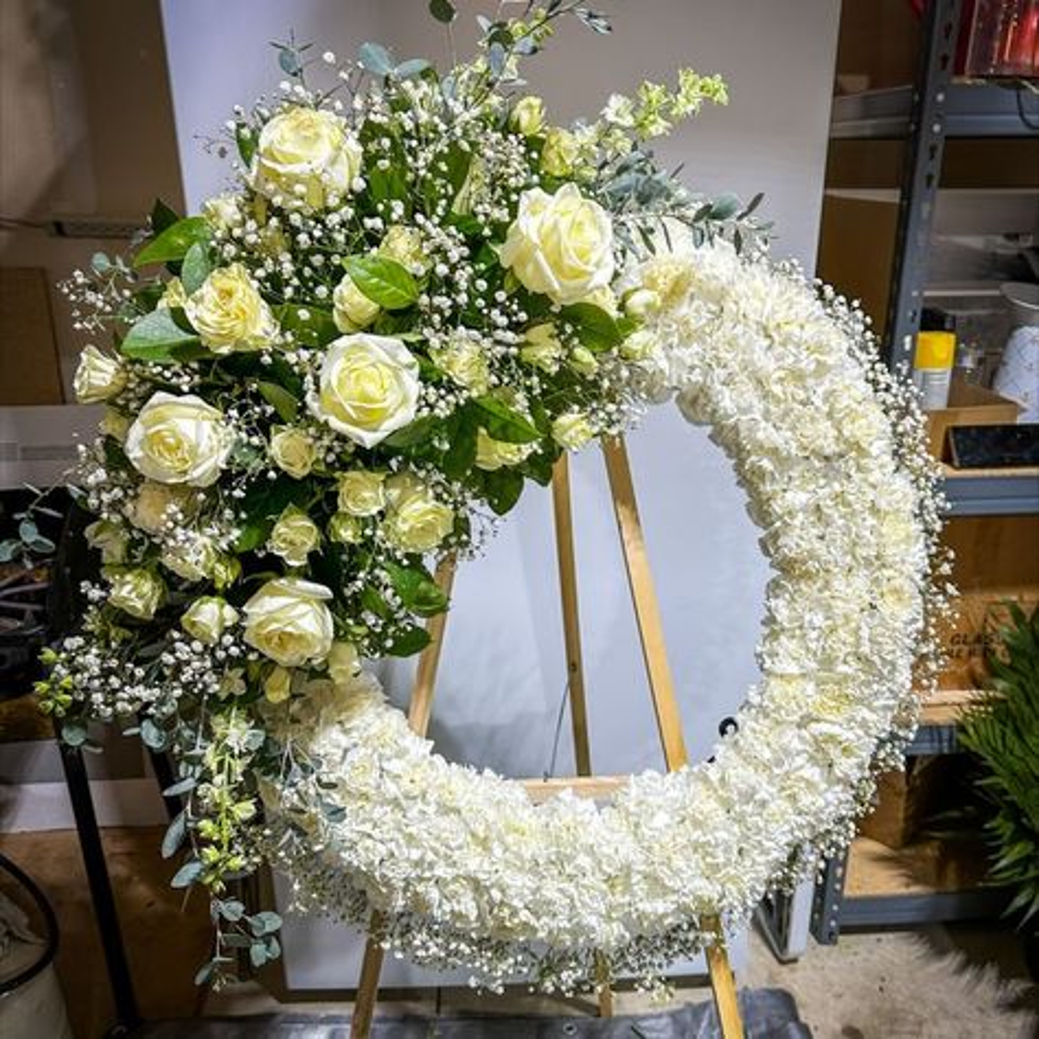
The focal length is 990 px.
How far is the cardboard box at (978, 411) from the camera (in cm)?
163.0
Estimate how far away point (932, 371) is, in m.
1.607
